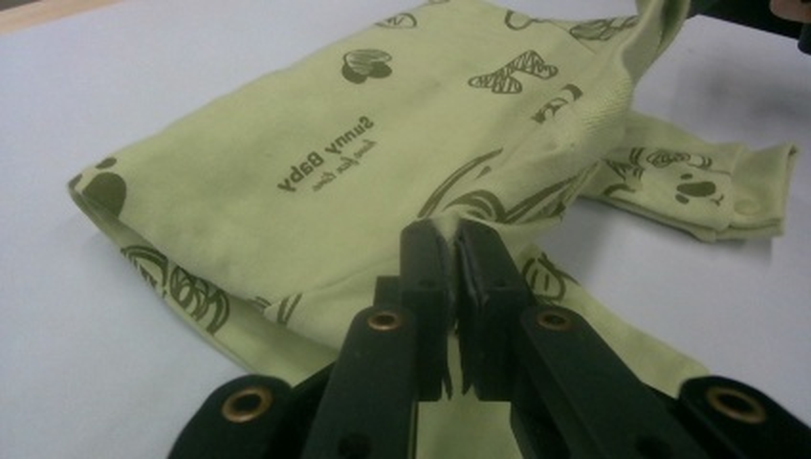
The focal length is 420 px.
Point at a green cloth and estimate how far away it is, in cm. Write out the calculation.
Pixel: (452, 119)
Endpoints: (75, 178), (783, 200)
Apparent size = sqrt((783 - 75)^2 + (200 - 178)^2) = 708 px
Actual size ≈ 28.6 cm
Distance = focal length * actual size / apparent size = 420 * 28.6 / 708 = 17.0 cm
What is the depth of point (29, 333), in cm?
14.1
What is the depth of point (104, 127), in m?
0.22
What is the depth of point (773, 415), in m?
0.06
